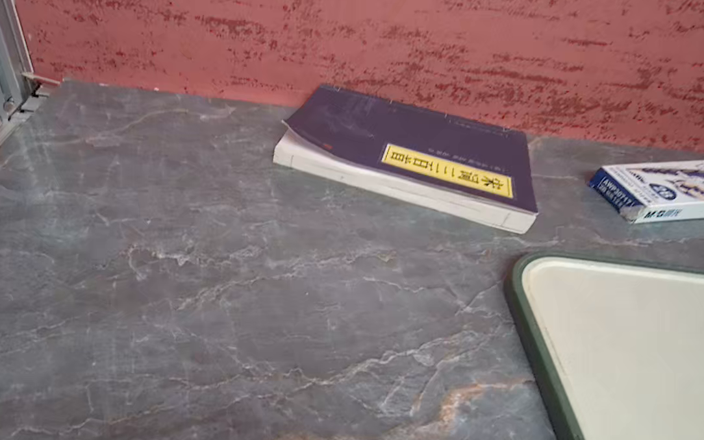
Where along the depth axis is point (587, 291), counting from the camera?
Roughly 0.297 meters from the viewpoint.
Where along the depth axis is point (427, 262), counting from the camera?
Roughly 0.290 meters from the viewpoint.
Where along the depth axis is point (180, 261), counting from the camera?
Roughly 0.243 meters from the viewpoint.
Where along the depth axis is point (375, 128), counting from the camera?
Roughly 0.381 meters from the viewpoint.
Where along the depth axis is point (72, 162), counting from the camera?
Roughly 0.292 meters from the viewpoint.
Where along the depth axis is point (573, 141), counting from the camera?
Roughly 0.466 meters from the viewpoint.
